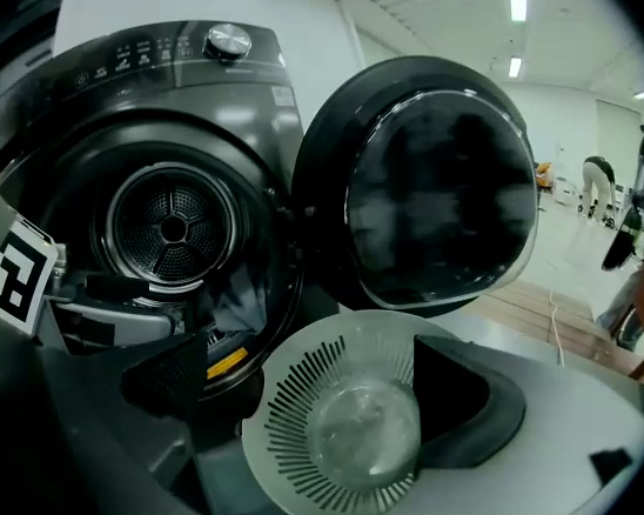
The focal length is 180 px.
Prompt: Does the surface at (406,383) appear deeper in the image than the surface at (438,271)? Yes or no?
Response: yes

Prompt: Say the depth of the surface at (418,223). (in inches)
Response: 9.3 inches

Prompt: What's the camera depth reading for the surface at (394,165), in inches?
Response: 7.6 inches

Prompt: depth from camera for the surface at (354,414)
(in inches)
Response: 15.0 inches

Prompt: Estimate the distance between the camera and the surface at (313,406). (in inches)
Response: 15.0 inches

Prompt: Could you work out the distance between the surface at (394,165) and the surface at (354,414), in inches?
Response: 22.0 inches

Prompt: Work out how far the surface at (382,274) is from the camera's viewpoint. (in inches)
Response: 10.0 inches

